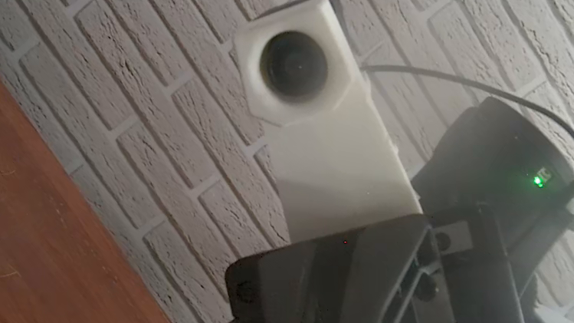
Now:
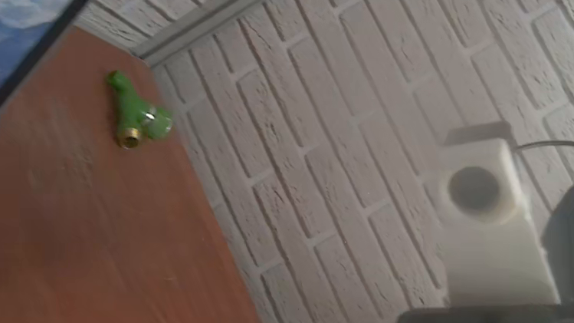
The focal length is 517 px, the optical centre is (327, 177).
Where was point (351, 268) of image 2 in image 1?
[242, 214]
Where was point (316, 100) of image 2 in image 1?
[174, 29]
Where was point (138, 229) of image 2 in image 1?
out of view
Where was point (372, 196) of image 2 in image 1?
[255, 131]
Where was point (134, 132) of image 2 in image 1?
out of view
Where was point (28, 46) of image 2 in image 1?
out of view
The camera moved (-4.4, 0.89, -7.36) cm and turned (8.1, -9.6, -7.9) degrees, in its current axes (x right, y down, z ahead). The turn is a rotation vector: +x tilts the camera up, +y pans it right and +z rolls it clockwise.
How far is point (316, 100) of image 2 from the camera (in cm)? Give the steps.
In image 1: (174, 29)
Lens distortion: small, but non-square pixels can throw off triangulation
Depth by eye ≈ 77.4 cm
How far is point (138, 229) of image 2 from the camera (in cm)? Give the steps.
In image 1: out of view, so can't triangulate
Depth by eye ≈ 52.9 cm
